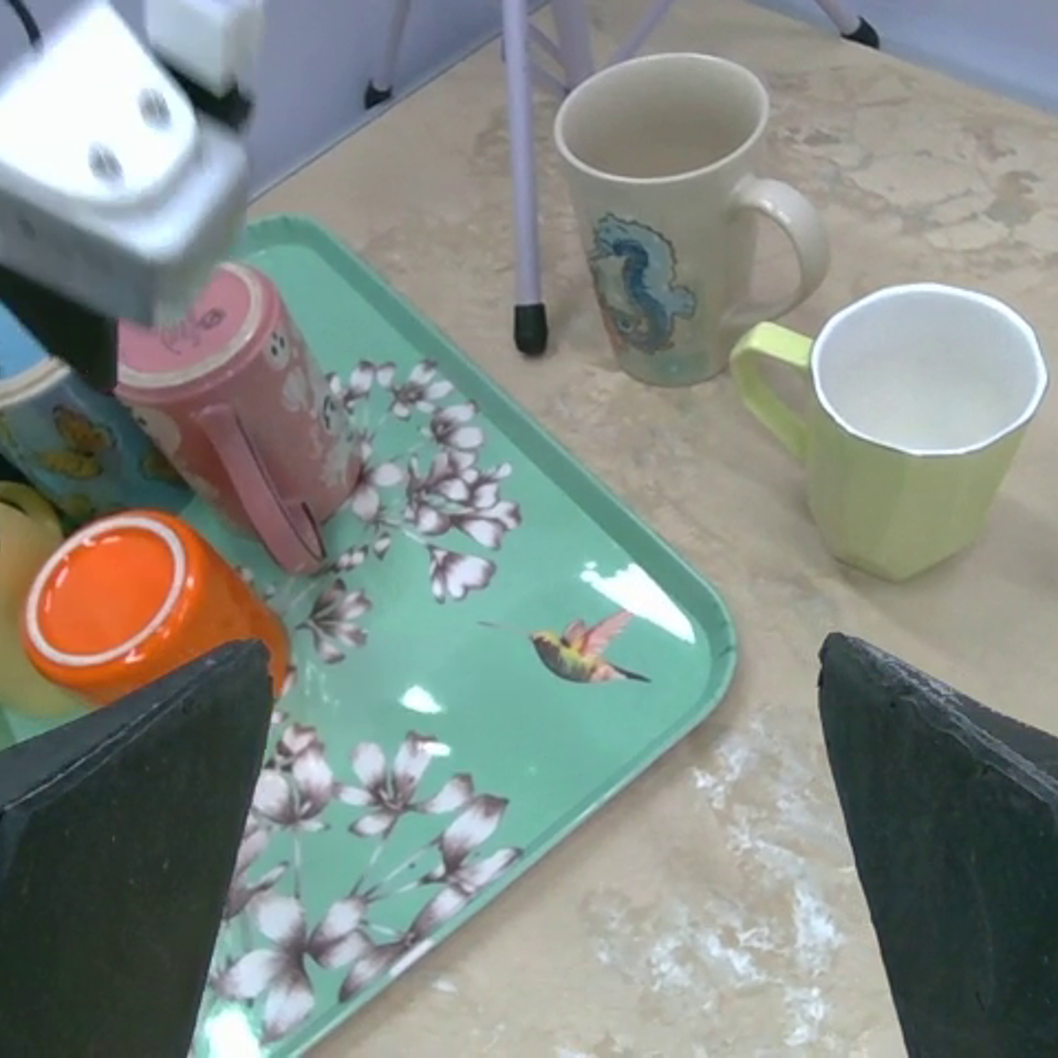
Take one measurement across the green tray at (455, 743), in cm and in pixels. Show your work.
Physical size ≈ 20.9 cm
Edges: (293, 636), (733, 633)
Size in the image = √((733 − 293)² + (636 − 633)²) = 440 px
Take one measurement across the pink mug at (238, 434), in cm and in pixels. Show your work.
Physical size ≈ 8.0 cm
Edges: (178, 471), (326, 383)
Size in the image = √((326 − 178)² + (471 − 383)²) = 172 px
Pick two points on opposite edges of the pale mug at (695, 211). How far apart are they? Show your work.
Physical size ≈ 9.3 cm
Edges: (584, 246), (784, 184)
Size in the image = √((784 − 584)² + (246 − 184)²) = 209 px
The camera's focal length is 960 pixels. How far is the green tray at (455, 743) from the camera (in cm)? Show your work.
Distance = focal length × physical size / size in the image = 960 × 20.9 / 440 = 45.6 cm
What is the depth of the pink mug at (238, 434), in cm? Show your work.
Distance = focal length × physical size / size in the image = 960 × 8.0 / 172 = 44.7 cm
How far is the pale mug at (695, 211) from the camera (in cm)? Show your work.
Distance = focal length × physical size / size in the image = 960 × 9.3 / 209 = 42.7 cm
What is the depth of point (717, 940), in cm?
36.5
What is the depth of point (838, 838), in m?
0.38
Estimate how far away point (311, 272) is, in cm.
61.0
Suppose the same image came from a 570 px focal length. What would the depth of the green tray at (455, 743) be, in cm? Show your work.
Distance = focal length × physical size / size in the image = 570 × 20.9 / 440 = 27.1 cm
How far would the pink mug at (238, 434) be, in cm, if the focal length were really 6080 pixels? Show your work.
Distance = focal length × physical size / size in the image = 6080 × 8.0 / 172 = 282.8 cm
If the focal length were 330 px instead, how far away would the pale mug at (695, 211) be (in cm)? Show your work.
Distance = focal length × physical size / size in the image = 330 × 9.3 / 209 = 14.7 cm
